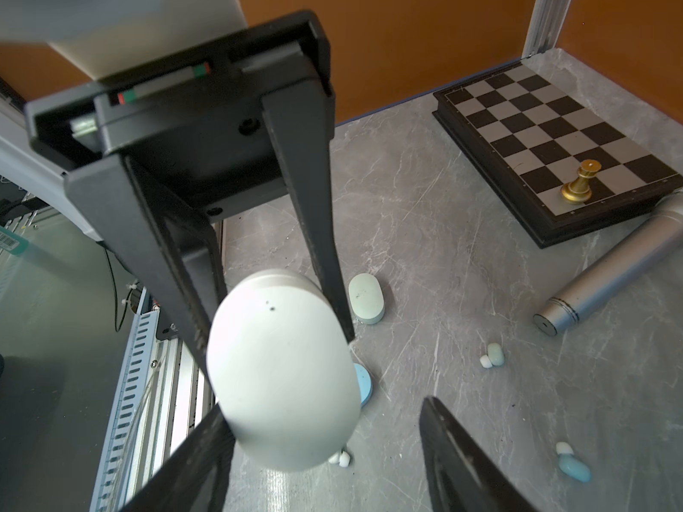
Counting pixel columns from the left edge, does the silver microphone come after the middle column?
Answer: yes
Which half of the picture (left or right) would you mask so that the silver microphone stays visible?
Answer: left
